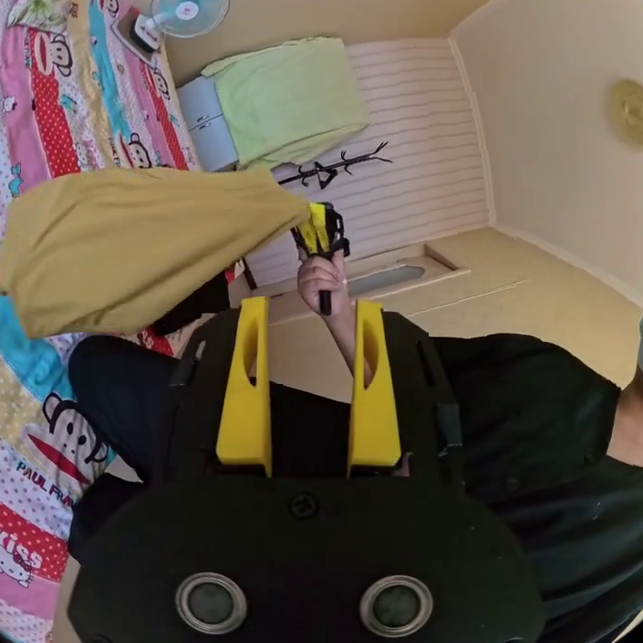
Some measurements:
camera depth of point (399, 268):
2.2 m
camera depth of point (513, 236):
1.9 m
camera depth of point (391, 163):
1.9 m
